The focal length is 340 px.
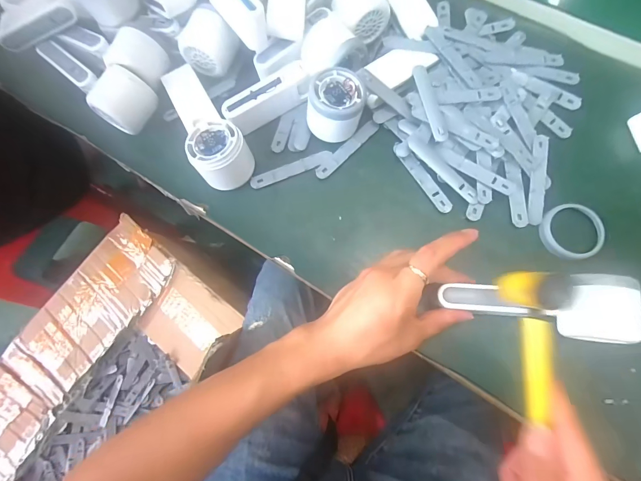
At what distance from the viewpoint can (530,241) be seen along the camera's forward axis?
34.7 cm

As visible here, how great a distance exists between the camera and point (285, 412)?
0.438m

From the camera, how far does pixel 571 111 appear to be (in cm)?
37.8

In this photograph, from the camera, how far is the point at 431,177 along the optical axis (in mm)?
366

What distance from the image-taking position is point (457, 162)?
1.179 feet

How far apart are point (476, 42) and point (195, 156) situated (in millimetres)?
340

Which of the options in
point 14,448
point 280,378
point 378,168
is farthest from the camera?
point 14,448

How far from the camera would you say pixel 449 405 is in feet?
1.707

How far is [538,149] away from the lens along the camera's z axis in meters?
0.359

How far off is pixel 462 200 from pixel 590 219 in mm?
129

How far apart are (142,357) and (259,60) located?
0.534 meters

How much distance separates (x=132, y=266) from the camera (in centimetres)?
60.0

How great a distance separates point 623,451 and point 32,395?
0.803m

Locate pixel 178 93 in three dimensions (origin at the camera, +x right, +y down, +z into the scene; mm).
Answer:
(-163, -168, 394)

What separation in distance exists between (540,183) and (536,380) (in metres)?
0.214

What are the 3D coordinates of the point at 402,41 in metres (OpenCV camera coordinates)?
(0.095, -0.229, 0.397)

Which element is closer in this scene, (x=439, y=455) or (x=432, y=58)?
(x=432, y=58)

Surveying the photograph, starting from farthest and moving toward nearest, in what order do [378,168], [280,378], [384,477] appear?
1. [384,477]
2. [378,168]
3. [280,378]

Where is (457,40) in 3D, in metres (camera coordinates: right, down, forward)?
(0.155, -0.226, 0.391)

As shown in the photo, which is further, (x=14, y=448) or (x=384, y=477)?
(x=14, y=448)

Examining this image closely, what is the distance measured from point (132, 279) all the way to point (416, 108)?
0.536 m

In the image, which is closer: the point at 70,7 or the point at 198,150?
the point at 198,150

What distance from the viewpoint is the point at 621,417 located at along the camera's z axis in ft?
0.983
